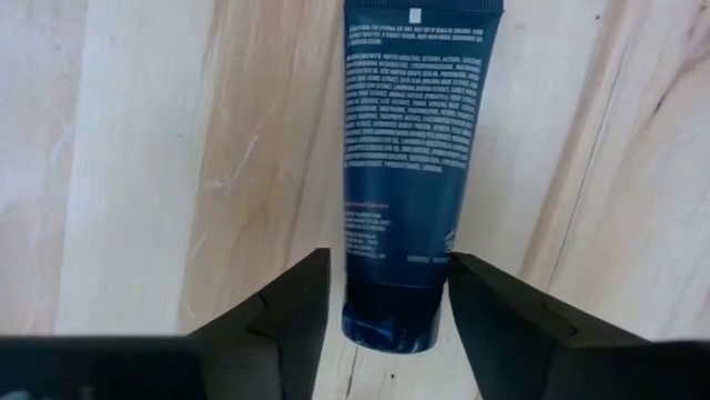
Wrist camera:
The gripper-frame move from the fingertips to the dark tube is 0.006 m right, 0.062 m up and 0.009 m forward.
